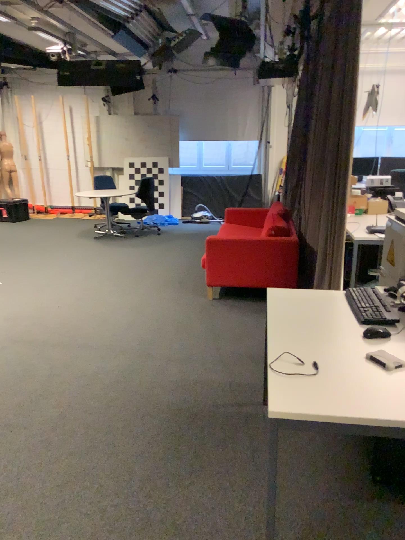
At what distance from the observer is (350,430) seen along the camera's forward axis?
212 cm

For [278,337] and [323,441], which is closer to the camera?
[278,337]

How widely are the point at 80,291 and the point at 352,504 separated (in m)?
3.39

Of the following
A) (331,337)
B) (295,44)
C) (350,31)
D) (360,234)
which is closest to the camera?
(331,337)

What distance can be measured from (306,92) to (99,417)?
2.97m

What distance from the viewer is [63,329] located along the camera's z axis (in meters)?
3.77

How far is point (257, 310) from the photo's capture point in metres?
4.20

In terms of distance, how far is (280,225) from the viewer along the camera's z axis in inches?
171

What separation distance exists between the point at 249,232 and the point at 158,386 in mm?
2051

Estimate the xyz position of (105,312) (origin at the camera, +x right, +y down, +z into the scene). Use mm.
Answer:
(-883, 442, 4105)

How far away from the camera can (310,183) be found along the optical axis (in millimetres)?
3996

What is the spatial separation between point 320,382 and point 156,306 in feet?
9.29

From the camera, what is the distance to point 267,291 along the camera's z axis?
2.45 m

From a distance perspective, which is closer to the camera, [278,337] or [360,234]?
[278,337]

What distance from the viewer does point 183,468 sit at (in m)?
2.15

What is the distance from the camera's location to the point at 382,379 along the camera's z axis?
1.54 metres

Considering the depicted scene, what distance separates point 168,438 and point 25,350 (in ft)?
5.17

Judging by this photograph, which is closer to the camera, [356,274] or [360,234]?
[360,234]

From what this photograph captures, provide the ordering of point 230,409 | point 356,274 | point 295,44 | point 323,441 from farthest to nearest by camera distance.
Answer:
point 356,274 → point 295,44 → point 230,409 → point 323,441

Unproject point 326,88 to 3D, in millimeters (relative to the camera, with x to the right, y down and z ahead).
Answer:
(984, -1378, 3510)

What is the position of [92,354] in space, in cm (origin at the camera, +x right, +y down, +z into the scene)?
(-81, 67, 332)

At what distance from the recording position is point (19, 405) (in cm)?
267

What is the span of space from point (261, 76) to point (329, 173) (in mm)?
1104
